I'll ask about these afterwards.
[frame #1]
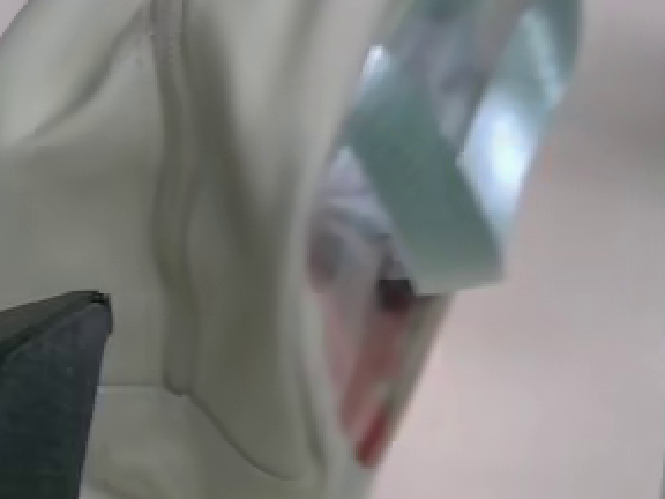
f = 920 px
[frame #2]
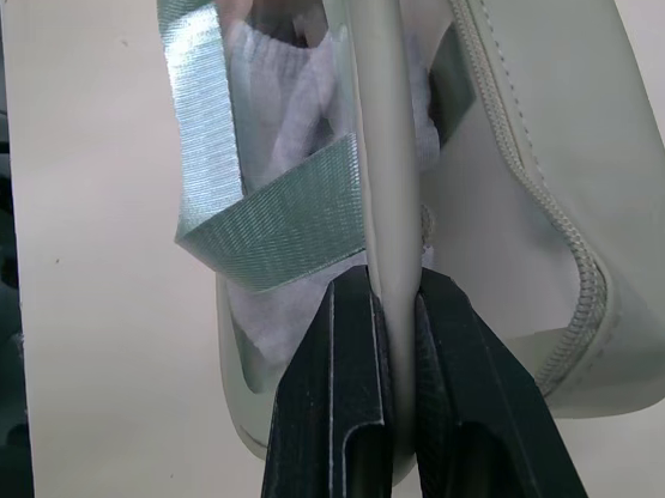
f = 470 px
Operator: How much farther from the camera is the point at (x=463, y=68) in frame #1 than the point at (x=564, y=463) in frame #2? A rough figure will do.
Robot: 0.18 meters
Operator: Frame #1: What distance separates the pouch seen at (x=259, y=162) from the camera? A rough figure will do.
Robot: approx. 0.16 meters
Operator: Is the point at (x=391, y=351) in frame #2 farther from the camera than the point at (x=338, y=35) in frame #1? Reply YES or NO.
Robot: NO
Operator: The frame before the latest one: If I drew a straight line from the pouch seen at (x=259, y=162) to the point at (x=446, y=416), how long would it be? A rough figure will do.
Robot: approx. 0.15 meters
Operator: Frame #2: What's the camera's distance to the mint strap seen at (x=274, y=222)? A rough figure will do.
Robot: approx. 0.12 meters
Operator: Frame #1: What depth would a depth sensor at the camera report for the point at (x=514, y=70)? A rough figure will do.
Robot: approx. 0.26 meters
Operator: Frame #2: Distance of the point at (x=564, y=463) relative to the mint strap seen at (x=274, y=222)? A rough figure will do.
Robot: approx. 0.08 meters
